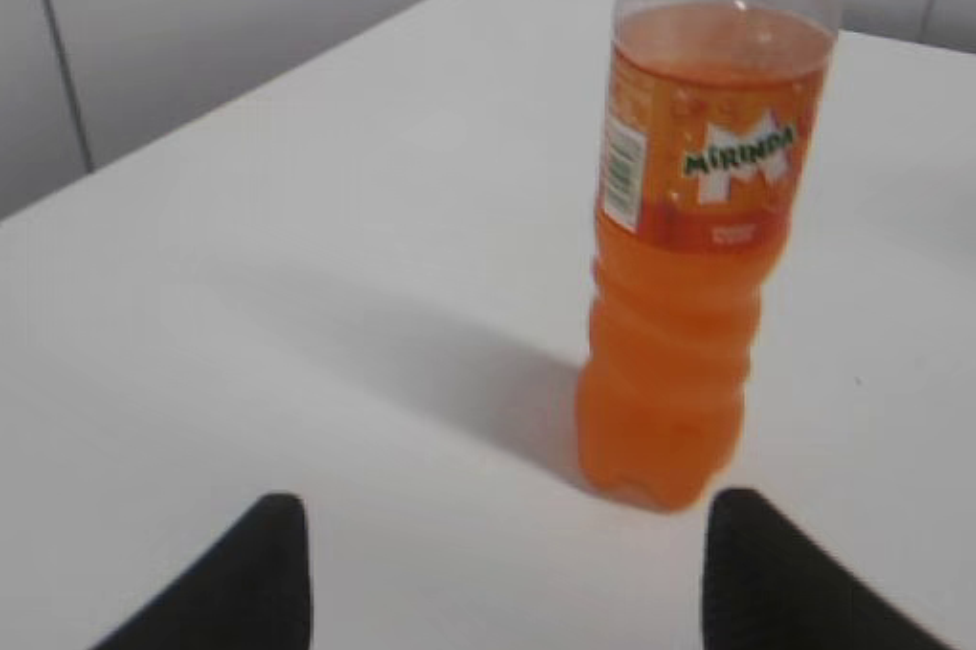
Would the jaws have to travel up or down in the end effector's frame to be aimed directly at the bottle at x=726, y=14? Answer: up
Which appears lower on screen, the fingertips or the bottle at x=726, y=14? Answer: the fingertips
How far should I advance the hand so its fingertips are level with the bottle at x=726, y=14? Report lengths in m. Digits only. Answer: 0.157
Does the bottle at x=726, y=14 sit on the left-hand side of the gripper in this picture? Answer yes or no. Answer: no
